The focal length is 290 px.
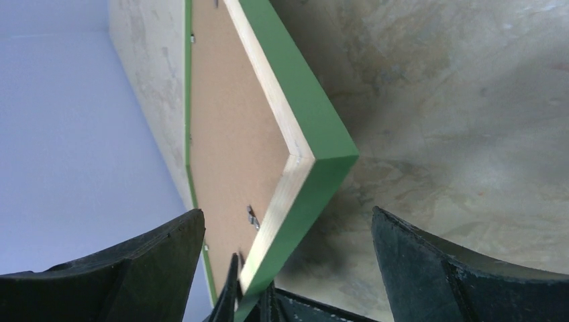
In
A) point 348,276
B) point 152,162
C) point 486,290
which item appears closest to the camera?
point 486,290

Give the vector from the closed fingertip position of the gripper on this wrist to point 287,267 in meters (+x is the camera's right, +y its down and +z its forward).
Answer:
(-0.002, 0.129, 0.292)

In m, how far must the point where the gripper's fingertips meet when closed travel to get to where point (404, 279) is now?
0.063

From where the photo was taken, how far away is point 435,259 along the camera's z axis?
82mm

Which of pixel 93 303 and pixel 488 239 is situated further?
pixel 488 239

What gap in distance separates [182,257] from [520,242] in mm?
192

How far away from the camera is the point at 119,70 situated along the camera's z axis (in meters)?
0.802

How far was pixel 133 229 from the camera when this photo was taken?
2.472 feet

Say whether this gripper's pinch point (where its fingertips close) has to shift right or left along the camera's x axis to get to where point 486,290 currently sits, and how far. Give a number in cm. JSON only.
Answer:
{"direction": "right", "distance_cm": 4.3}

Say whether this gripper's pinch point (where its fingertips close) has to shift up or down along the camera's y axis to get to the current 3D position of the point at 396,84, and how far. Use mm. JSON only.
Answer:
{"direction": "up", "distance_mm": 81}

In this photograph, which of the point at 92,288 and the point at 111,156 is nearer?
the point at 92,288

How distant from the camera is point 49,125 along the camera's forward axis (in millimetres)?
700

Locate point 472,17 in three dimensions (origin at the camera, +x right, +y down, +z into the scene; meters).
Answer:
(0.096, -0.078, 0.152)

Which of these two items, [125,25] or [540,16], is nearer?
[540,16]

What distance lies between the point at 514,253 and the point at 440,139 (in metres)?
0.083

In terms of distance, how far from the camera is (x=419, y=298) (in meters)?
0.092

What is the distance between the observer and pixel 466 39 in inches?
6.21

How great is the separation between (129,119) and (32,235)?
0.349 m

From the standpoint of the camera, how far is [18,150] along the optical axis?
2.173 feet

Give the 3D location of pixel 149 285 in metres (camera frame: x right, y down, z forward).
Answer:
(-0.044, 0.038, 0.090)

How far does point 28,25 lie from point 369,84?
865mm

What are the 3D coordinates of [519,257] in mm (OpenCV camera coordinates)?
(141, 57, 178)

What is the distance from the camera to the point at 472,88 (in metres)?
0.164

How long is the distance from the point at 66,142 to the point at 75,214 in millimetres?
179

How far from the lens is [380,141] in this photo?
0.742ft

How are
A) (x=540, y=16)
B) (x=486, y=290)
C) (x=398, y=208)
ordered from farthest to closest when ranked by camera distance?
1. (x=398, y=208)
2. (x=540, y=16)
3. (x=486, y=290)

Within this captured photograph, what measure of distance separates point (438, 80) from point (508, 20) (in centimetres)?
4.4
